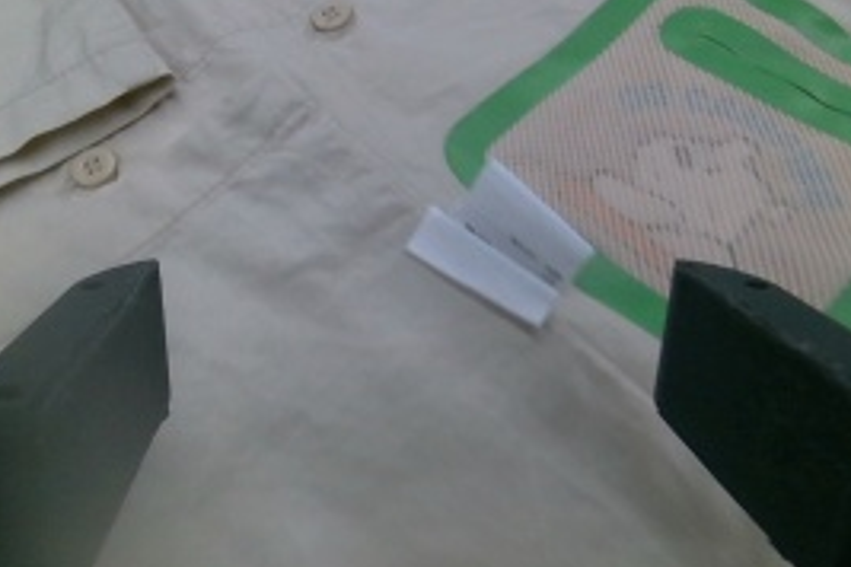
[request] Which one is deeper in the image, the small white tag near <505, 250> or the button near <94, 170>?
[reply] button
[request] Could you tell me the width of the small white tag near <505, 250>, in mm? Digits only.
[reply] 25
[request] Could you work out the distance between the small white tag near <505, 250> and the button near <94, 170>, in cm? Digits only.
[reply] 9.5
